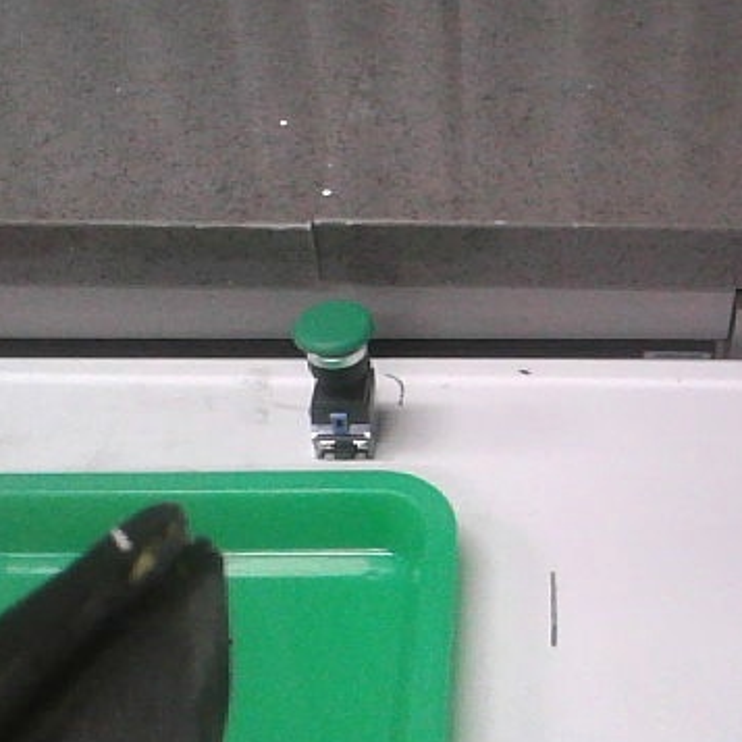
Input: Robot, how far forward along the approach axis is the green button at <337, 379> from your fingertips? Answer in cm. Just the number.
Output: 35.0
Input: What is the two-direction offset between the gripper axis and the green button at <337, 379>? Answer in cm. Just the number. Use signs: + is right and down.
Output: -9.5, 14.3
